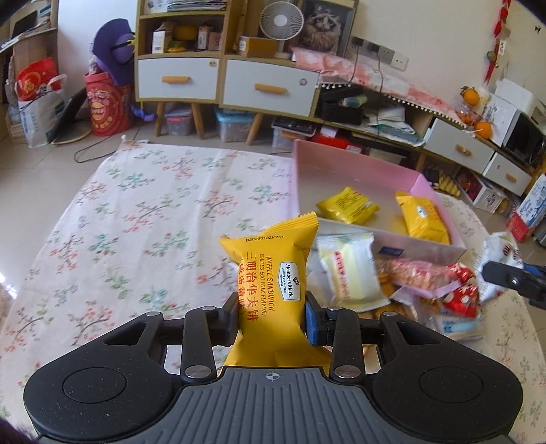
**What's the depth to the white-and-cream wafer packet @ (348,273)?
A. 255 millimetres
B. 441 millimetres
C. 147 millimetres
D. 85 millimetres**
A. 255 millimetres

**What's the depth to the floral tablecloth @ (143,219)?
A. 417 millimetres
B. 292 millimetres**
B. 292 millimetres

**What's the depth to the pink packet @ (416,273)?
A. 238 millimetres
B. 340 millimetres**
A. 238 millimetres

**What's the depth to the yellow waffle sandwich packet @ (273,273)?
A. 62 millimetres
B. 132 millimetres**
B. 132 millimetres

